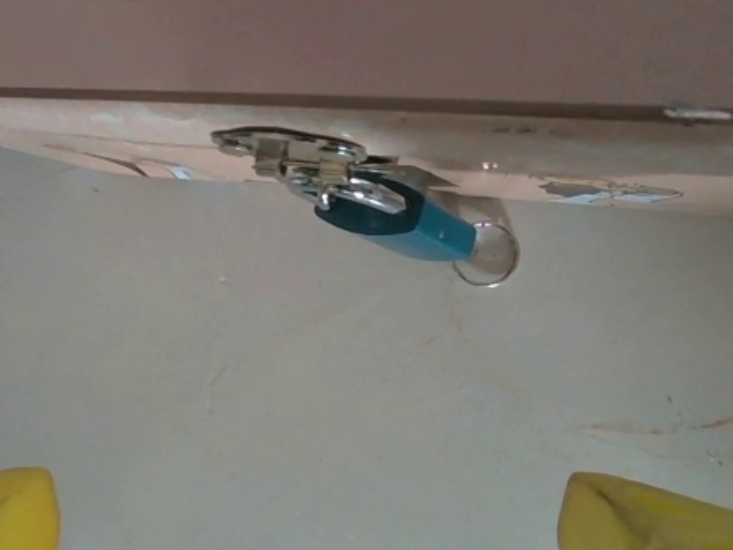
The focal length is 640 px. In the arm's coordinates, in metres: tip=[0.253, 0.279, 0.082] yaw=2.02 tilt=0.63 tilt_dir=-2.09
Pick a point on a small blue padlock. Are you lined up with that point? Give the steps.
Small blue padlock: pixel (424, 232)
Spot straight below the gripper: (415, 419)
Error right in the picture ≈ 0.011 m
Error up in the picture ≈ 0.043 m
Picture right, in the arm's axes = (cos(yaw), sin(yaw)) = (cos(2.02), sin(2.02)) = (-0.434, 0.901)
Picture up, in the arm's axes = (-sin(yaw), cos(yaw)) = (-0.901, -0.434)
Move = error right · picture right + error up · picture up = 0.011 · (-0.434, 0.901) + 0.043 · (-0.901, -0.434) = (-0.044, -0.009) m
New position = tip + move = (0.253, 0.279) + (-0.044, -0.009) = (0.209, 0.270) m
Distance to move = √((-0.044)² + (-0.009)²) = 0.045 m
Lined up (within 0.02 m)? 0.045 ≥ 0.02, so no
